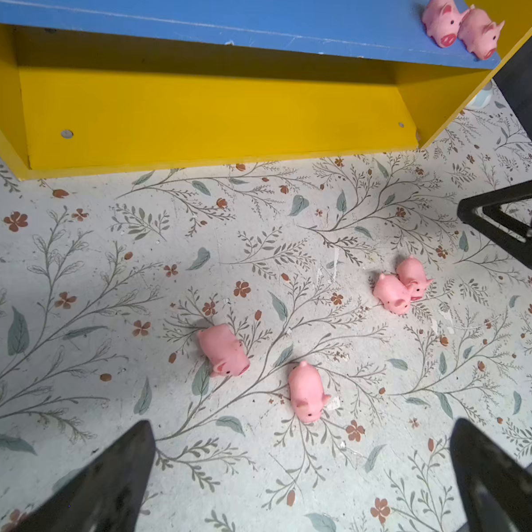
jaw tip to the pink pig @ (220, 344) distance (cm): 16.7
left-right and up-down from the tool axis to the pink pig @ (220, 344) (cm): 6.5 left, then 7.7 down
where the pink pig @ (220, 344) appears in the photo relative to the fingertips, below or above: above
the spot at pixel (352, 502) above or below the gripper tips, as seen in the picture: below
